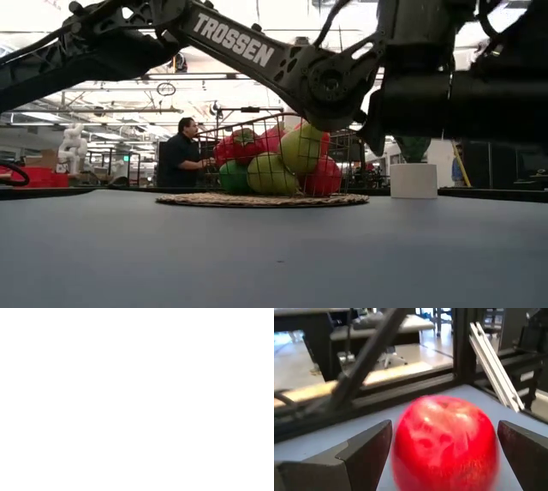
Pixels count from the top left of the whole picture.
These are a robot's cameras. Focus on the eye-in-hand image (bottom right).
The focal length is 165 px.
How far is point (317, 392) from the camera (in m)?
0.326
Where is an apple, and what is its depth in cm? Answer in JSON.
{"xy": [445, 442], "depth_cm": 8.9}
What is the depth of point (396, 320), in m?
0.209
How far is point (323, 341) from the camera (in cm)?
54.9
